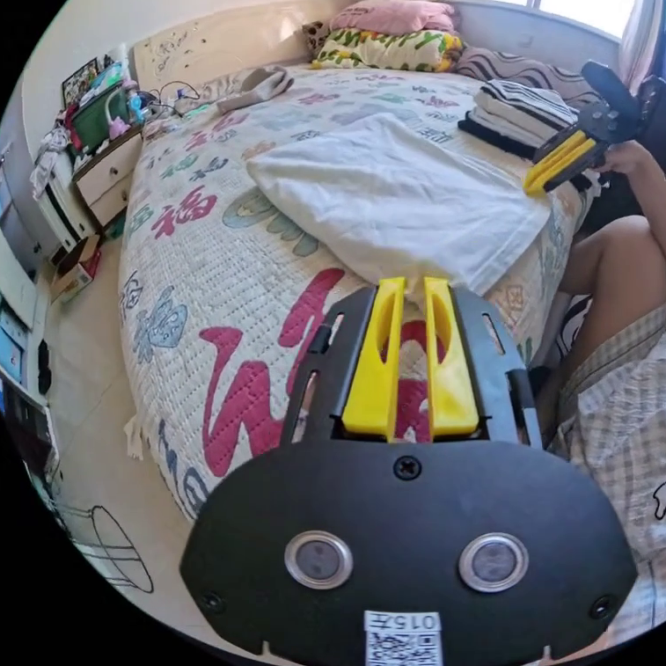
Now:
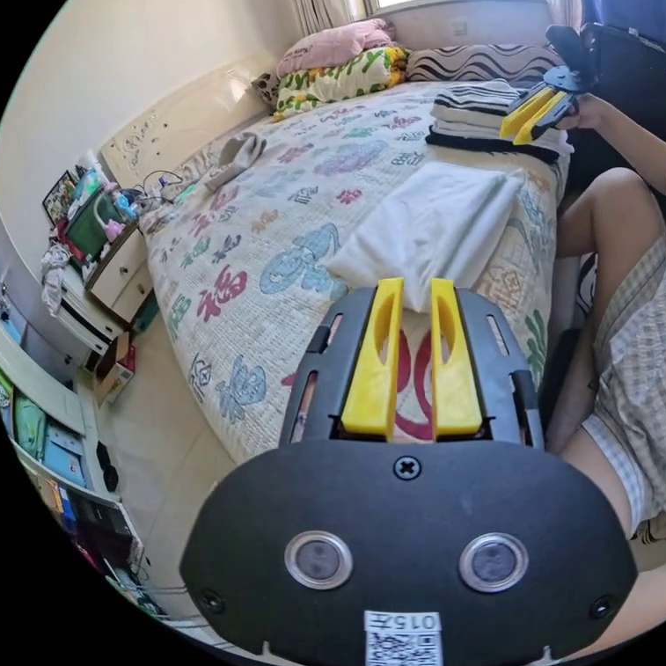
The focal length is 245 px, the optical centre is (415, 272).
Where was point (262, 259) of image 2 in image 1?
[238, 188]
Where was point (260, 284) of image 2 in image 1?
[225, 214]
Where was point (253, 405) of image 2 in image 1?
[163, 349]
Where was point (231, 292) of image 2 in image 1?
[193, 214]
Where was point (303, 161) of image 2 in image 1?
[324, 107]
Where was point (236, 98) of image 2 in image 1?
[282, 37]
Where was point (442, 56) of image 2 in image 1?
[498, 60]
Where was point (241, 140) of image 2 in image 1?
[269, 72]
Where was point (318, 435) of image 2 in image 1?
on the gripper
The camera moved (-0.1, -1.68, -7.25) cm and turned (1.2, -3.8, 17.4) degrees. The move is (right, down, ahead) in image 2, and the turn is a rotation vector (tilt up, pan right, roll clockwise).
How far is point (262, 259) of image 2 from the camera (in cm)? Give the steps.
In image 1: (238, 188)
Lens distortion: too large to triangulate
Depth: about 43.9 cm
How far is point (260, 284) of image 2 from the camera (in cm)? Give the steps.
In image 1: (225, 214)
Lens distortion: too large to triangulate
Depth: about 39.5 cm
